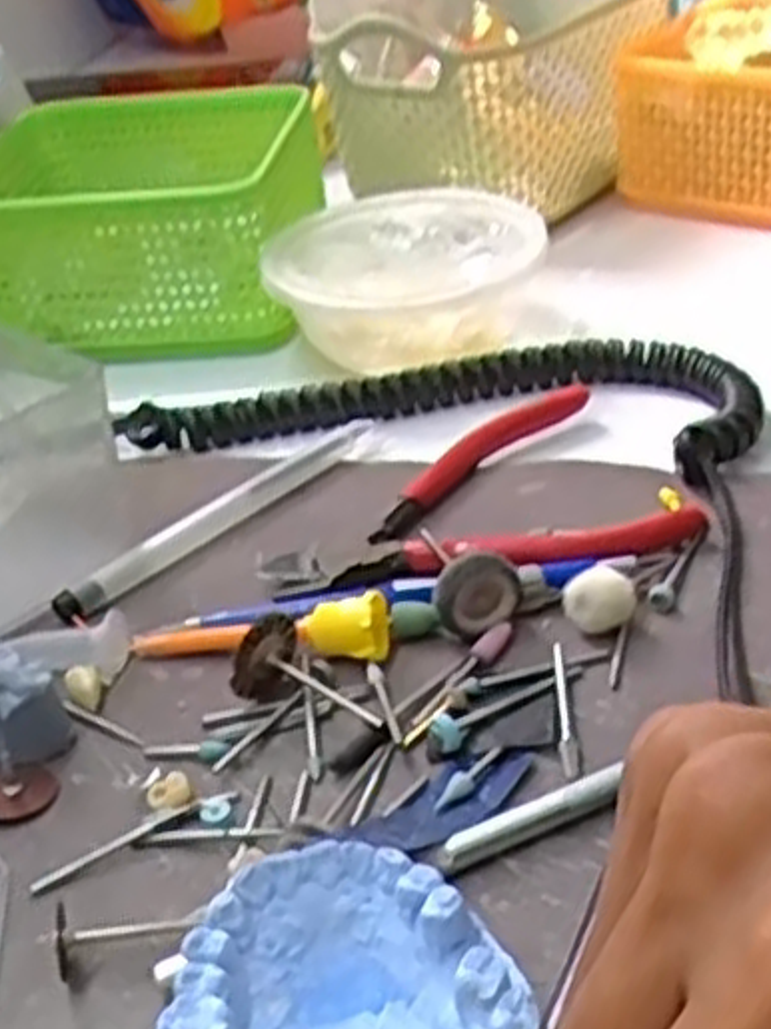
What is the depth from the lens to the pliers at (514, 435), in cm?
38.4
